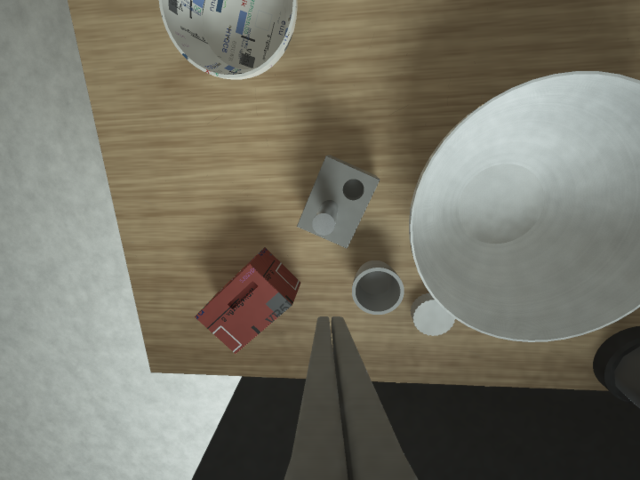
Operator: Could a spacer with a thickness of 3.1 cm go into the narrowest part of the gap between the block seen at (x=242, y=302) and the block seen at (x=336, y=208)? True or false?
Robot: true
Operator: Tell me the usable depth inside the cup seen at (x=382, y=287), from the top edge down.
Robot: 3.1 cm
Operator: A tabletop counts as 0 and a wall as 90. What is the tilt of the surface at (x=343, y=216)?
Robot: 0°
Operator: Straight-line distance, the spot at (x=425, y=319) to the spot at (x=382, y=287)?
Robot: 5.9 cm
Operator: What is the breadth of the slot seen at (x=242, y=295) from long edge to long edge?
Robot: 0.8 cm
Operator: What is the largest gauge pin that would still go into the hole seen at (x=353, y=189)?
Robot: 1.9 cm
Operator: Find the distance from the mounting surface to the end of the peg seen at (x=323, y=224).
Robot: 6.3 cm
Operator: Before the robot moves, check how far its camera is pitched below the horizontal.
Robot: 73°
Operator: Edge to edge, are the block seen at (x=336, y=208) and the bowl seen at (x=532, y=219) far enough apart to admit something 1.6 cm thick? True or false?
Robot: true
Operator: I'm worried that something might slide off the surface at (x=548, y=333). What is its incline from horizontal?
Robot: 85°
